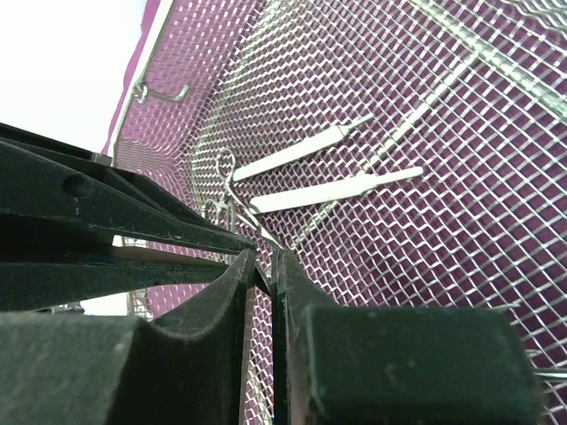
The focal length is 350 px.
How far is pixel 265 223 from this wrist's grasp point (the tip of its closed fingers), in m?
0.08

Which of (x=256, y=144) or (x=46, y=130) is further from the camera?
(x=46, y=130)

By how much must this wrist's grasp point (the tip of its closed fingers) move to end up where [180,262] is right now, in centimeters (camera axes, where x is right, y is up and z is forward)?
(-3.7, -0.4, 0.3)

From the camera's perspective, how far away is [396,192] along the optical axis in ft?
0.50

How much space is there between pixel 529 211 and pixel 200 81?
251mm

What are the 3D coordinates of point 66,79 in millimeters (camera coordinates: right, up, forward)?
(-342, 215, 543)

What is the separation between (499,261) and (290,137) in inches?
5.28

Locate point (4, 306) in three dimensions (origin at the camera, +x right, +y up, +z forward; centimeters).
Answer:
(-9.2, -3.0, 11.3)

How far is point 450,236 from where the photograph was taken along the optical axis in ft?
0.44

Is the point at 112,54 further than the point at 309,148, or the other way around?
the point at 112,54

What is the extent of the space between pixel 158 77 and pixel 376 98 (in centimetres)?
18.0

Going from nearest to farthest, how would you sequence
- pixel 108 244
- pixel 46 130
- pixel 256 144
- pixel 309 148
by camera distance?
pixel 108 244
pixel 309 148
pixel 256 144
pixel 46 130

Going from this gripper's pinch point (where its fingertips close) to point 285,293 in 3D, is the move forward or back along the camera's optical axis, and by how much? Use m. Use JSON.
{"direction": "back", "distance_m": 0.057}

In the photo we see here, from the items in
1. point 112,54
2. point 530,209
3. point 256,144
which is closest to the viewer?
point 530,209

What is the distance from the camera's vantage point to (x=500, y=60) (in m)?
0.13

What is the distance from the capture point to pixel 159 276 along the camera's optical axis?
143mm

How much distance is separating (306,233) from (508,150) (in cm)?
10.6

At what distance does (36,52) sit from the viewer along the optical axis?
50.1 cm

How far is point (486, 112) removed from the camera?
0.419 ft

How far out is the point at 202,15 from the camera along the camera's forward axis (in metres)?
0.25

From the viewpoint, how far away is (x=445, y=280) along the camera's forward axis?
134 mm

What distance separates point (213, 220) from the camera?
279 mm

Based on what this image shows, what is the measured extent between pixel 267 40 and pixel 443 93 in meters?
0.15

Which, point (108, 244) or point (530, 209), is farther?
point (108, 244)

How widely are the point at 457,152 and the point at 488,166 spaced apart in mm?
14

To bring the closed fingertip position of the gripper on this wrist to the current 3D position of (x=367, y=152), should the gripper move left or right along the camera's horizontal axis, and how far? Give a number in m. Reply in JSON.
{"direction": "right", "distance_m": 0.049}

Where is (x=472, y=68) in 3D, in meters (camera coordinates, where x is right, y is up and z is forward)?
(0.073, 0.057, 0.133)
